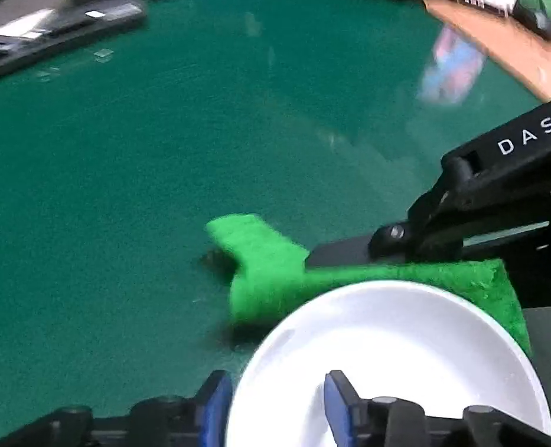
<question>I want to know how far the green cloth at pixel column 273, row 280 is from the camera. Answer in cm.</question>
<answer>17.6</answer>
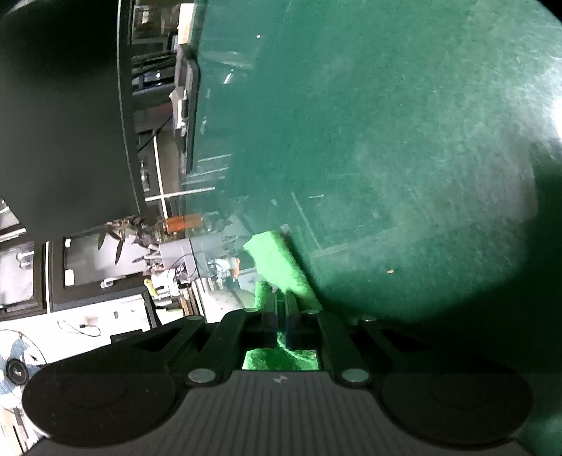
<question>I want to know how far the cloth at pixel column 278, row 261 is from the camera. Answer in cm.</question>
<answer>15.5</answer>
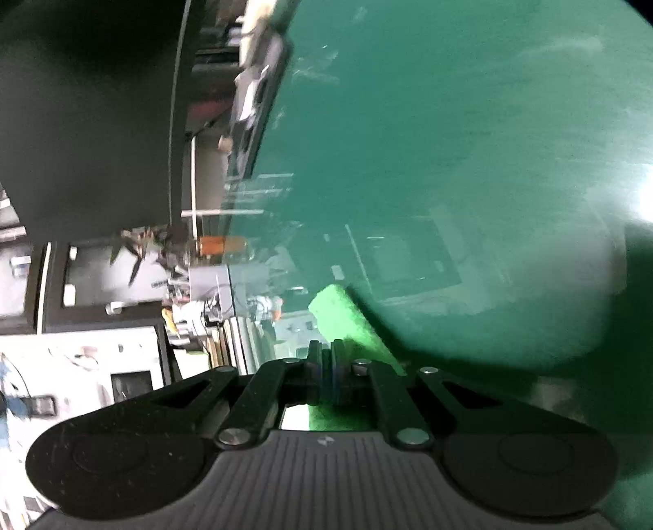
<question>I want to know how far the spot at pixel column 208, row 328 is from the camera. Answer in cm.</question>
<answer>68.8</answer>
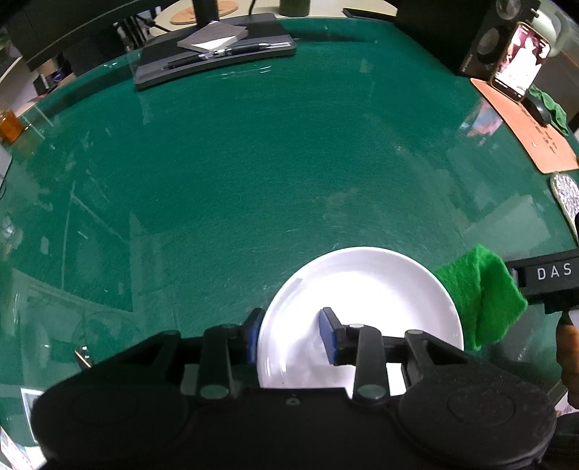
<question>I want to know how far the spot at pixel column 394, row 166 is from the camera. Answer in cm.</question>
<answer>23.4</answer>
